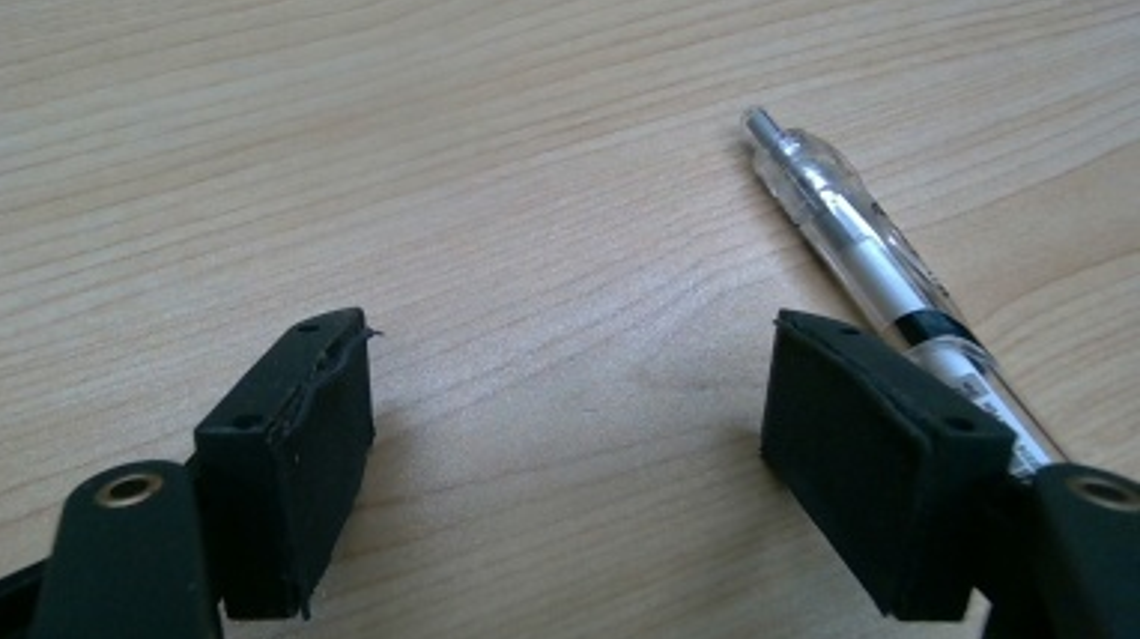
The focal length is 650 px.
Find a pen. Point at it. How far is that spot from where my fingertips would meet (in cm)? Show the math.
Where the fingertips would meet: pixel (562, 360), depth ≈ 11.4 cm
Pen: pixel (813, 180), depth ≈ 12.2 cm
Ahead = object depth − fingertip depth = 12.2 − 11.4 = 0.8 cm
Right of the fingertips ≈ 4.8 cm
Down from the fingertips ≈ -3.3 cm
Total distance = √(ahead² + right² + down²) = √(0.8² + 4.8² + (-3.3)²) = 5.9 cm
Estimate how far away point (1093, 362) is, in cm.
11.3
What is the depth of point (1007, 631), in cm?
6.1
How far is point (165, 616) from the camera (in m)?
0.05
